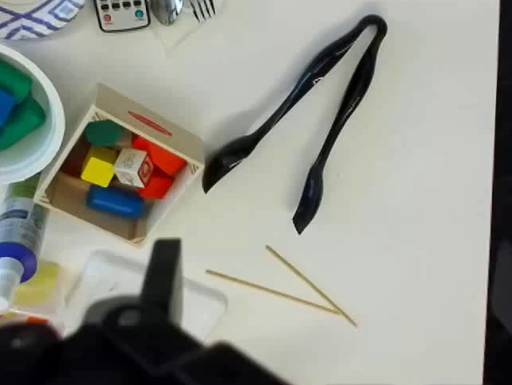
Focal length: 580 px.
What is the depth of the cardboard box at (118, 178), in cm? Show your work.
Physical span: about 14.4 cm
Opposite edges: (93, 224), (156, 112)
Span in pixels = sqrt((156 - 93)^2 + (224 - 112)^2) = 129 px
Depth = focal length * physical span / span in pixels = 580 * 14.4 / 129 = 64.7 cm
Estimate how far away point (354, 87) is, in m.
0.653
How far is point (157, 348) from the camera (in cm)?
10.5
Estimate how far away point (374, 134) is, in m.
0.706
